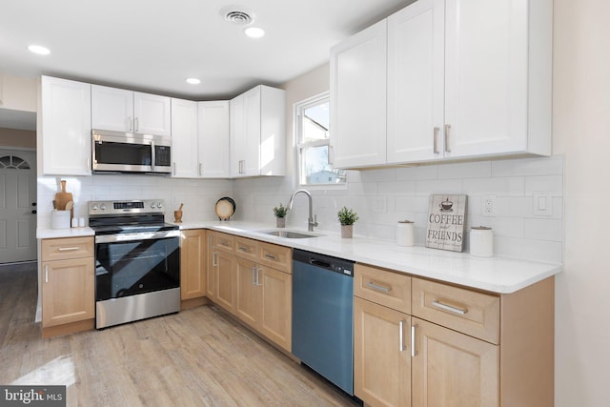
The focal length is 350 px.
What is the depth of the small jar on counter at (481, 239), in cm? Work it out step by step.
Endpoints: (481, 226), (481, 257)
True size ≈ 16.6 cm
Size in the image = 257 − 226 = 31 px
Depth = focal length × true size ÷ size in the image = 350 × 16.6 ÷ 31 = 187.4 cm
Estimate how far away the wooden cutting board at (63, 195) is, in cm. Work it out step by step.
Endpoints: (63, 179), (63, 210)
True size ≈ 29.9 cm
Size in the image = 210 − 179 = 31 px
Depth = focal length × true size ÷ size in the image = 350 × 29.9 ÷ 31 = 337.6 cm
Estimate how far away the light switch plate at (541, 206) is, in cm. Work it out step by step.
Endpoints: (543, 193), (543, 216)
True size ≈ 11.4 cm
Size in the image = 216 − 193 = 23 px
Depth = focal length × true size ÷ size in the image = 350 × 11.4 ÷ 23 = 173.5 cm
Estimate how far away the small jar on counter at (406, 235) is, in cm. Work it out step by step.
Endpoints: (405, 220), (405, 246)
True size ≈ 17.0 cm
Size in the image = 246 − 220 = 26 px
Depth = focal length × true size ÷ size in the image = 350 × 17.0 ÷ 26 = 228.8 cm
